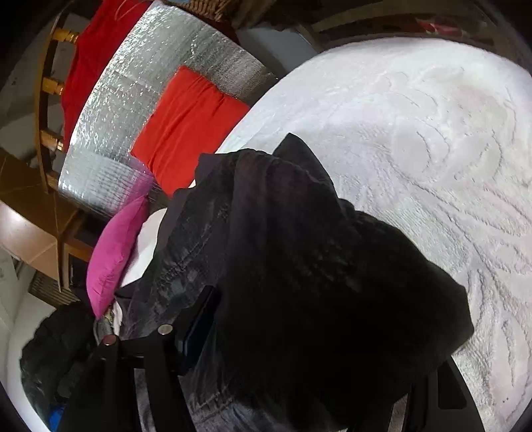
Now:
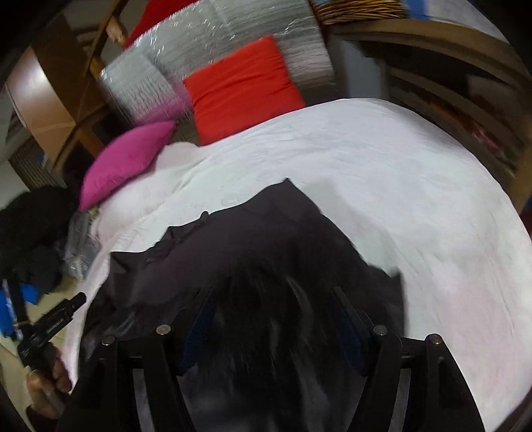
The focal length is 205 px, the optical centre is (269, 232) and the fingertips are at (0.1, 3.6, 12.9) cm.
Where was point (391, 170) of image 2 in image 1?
[373, 97]
